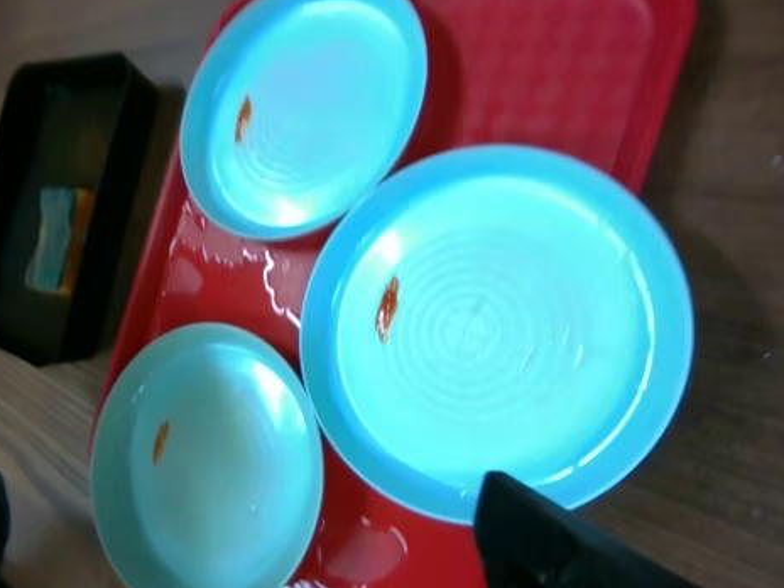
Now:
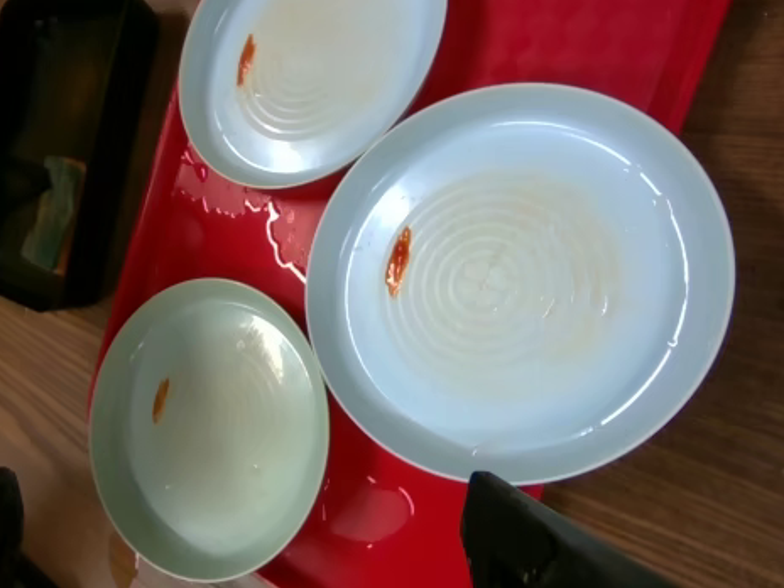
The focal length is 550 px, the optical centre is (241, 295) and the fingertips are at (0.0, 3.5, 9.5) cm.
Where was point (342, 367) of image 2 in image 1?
[335, 409]
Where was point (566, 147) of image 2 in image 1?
[538, 205]
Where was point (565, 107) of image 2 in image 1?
[535, 167]
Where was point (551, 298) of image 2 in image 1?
[530, 345]
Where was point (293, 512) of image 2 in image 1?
[289, 552]
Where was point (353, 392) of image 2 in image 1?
[346, 434]
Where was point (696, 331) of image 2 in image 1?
[662, 377]
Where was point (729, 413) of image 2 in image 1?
[699, 454]
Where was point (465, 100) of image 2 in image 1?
[445, 159]
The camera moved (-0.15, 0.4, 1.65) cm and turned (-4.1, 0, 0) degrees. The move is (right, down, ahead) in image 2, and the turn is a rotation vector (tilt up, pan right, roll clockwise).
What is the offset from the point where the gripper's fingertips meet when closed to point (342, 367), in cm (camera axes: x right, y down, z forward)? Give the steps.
In image 1: (335, 409)
Lens distortion: small
Without the rotation = (335, 409) rotated by (4.1, 0, 0) degrees = (334, 368)
Shift in x = 334 - 342 = -8 px, too small to triangulate
Depth by eye ≈ 30.3 cm
Right of the camera = (x - centre x) * depth / focal length = (342 - 241) * 30.3 / 550 = 5.6 cm
Down from the camera = (y - centre y) * depth / focal length = (367 - 295) * 30.3 / 550 = 4.0 cm
From the fingertips = (right, down, depth) - fingertips = (5.6, 4.0, 30.3) - (0.0, 3.5, 9.5) = (5.6, 0.5, 20.8) cm
Between the fingers? no
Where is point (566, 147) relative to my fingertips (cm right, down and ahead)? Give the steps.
In image 1: (538, 205)
Lens distortion: small
Without the rotation = (538, 205) rotated by (4.1, 0, 0) degrees = (542, 164)
Shift in x = 542 - 566 = -24 px
Pixels from centre = 542 - 241 = 301 px
Depth = (focal length * move right - pixels from centre * move ahead) / shift = (550 * (-0.15) - 301 * 1.65) / (-24) = (-82.5 - 496.65) / (-24) = -579.15 / (-24) = 24.1 cm
Right of the camera ≈ 14.4 cm
Down from the camera ≈ -6.6 cm
From the fingertips = (right, down, depth) - fingertips = (14.4, -6.6, 24.1) - (0.0, 3.5, 9.5) = (14.4, -10.1, 14.6) cm
Between the fingers? no
